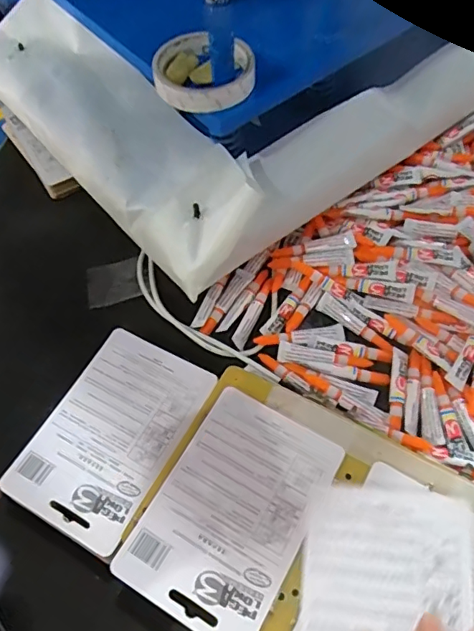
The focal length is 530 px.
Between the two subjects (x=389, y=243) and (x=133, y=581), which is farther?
(x=389, y=243)

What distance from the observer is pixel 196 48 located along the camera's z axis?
0.502 meters

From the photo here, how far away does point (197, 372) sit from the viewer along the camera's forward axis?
46.9 centimetres

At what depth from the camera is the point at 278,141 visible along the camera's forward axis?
515 millimetres

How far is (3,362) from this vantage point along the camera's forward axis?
0.523 m

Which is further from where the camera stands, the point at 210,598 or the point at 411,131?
the point at 411,131

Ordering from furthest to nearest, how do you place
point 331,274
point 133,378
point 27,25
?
point 27,25, point 331,274, point 133,378

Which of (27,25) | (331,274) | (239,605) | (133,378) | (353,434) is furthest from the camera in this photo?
(27,25)

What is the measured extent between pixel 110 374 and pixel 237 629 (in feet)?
0.741

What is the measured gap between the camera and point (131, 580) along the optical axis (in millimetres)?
368

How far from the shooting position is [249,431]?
1.396 ft

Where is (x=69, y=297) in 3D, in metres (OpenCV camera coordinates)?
(-0.172, -0.019, 0.546)

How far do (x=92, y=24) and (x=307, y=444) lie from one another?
0.528 m

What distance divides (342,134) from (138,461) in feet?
1.215

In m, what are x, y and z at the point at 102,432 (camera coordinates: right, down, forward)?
(-0.112, 0.098, 0.442)

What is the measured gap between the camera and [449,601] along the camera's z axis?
1.119ft

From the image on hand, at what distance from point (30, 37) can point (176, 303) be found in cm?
39.1

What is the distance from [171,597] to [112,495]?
3.54 inches

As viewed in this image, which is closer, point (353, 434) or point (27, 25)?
point (353, 434)

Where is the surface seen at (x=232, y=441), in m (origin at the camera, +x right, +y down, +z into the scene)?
(-0.003, 0.101, 0.421)

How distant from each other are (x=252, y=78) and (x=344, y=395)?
0.291 meters

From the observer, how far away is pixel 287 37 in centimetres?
53.9

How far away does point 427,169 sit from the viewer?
23.66 inches
